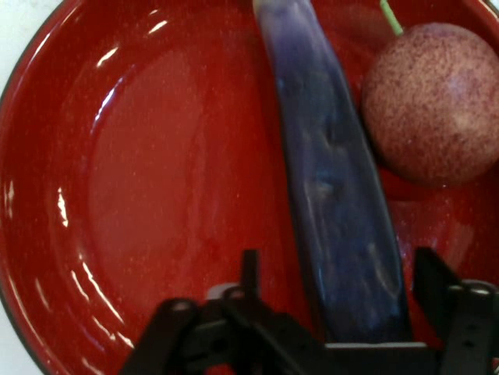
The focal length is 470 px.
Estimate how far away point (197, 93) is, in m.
0.24
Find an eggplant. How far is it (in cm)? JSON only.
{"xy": [348, 254], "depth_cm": 18.3}
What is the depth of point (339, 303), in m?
0.18
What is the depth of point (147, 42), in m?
0.25
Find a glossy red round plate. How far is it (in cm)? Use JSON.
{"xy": [143, 175], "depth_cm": 23.8}
